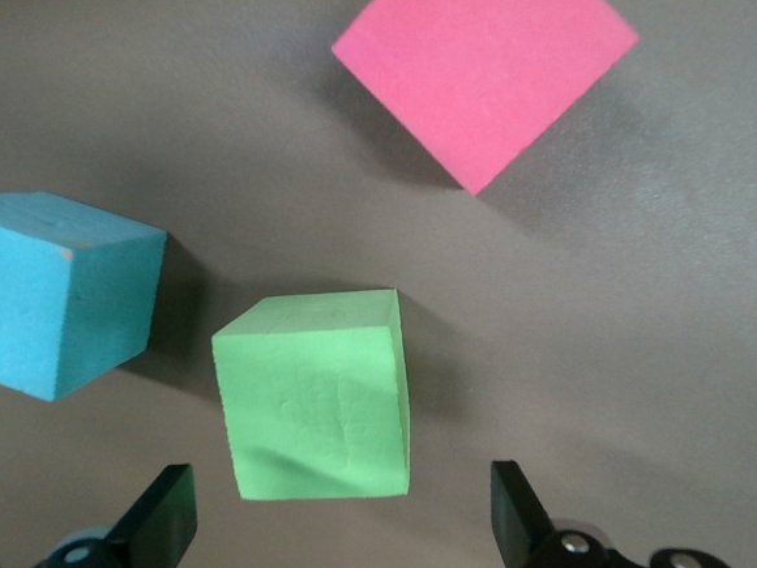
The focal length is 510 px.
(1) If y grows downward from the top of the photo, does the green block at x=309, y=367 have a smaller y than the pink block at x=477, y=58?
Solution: No.
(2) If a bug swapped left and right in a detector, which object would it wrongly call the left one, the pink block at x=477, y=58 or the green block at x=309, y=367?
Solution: The pink block.
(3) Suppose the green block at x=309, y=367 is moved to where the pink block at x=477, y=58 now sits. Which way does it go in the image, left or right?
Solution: Right.
